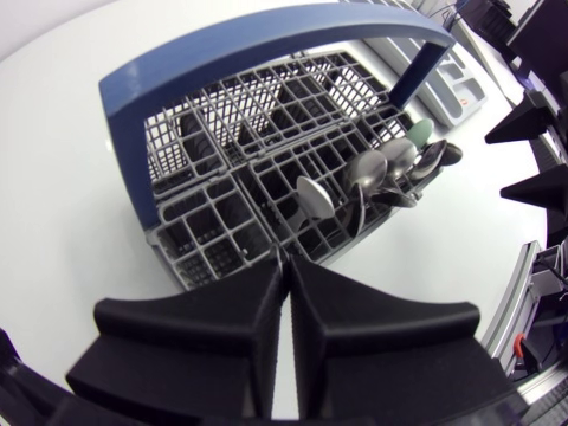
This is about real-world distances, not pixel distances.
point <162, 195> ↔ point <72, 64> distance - 366mm
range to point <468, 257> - 331mm
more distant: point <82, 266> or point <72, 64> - point <72, 64>
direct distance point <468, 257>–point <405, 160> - 278mm
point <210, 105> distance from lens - 162mm
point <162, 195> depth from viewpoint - 133mm
